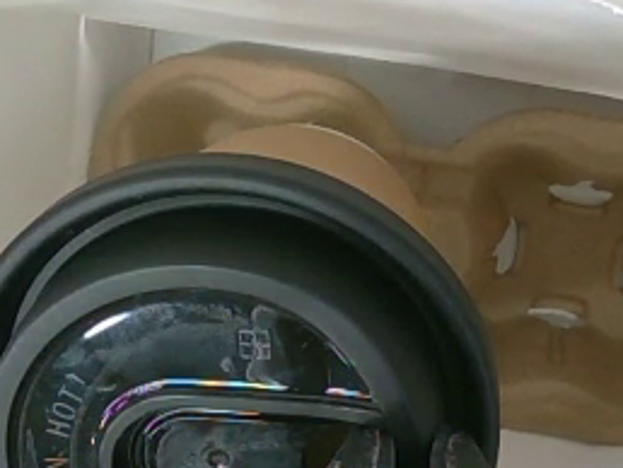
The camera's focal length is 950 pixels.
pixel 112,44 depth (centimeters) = 32.4
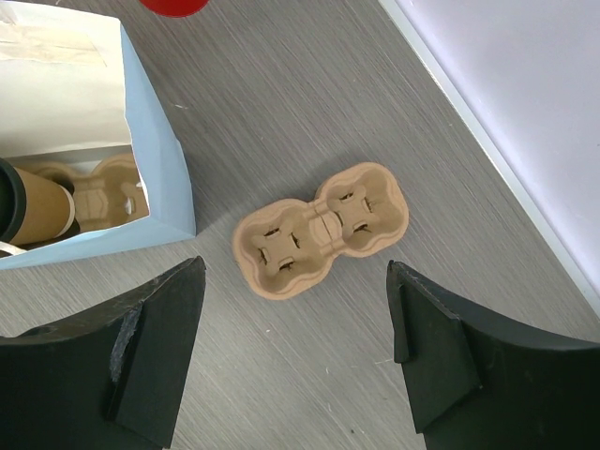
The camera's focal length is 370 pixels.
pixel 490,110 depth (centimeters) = 54.4
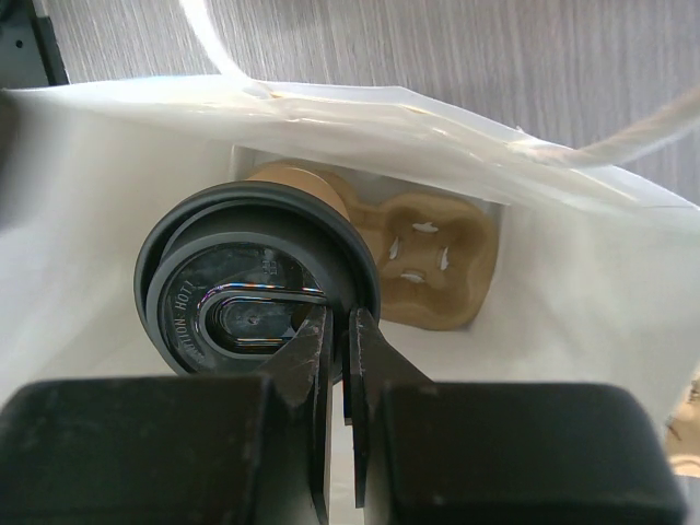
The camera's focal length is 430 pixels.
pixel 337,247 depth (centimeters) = 14.5
